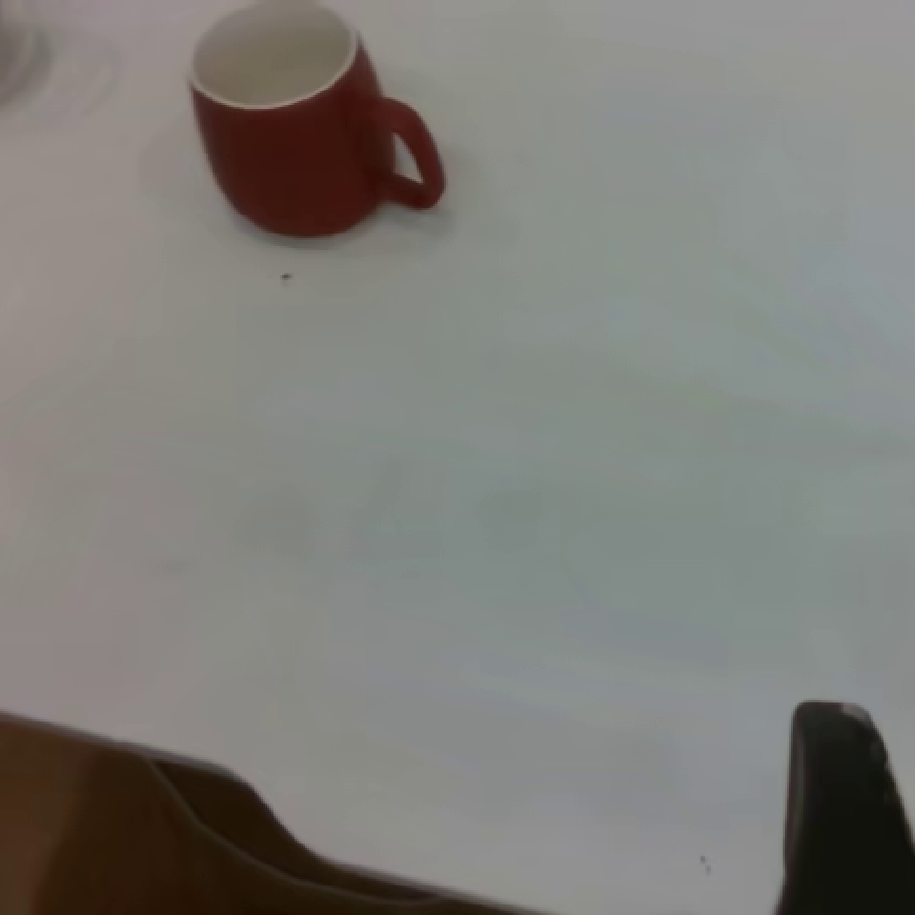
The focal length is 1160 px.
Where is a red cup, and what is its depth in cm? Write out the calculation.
Pixel: (298, 143)
Edge pixels: (202, 145), (384, 93)
Apparent size = √((384 − 202)² + (145 − 93)²) = 189 px
True size ≈ 9.3 cm
Depth = focal length × true size / apparent size = 1160 × 9.3 / 189 = 57.1 cm
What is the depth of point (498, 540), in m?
0.524
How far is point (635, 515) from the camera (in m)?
0.529
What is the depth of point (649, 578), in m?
0.513
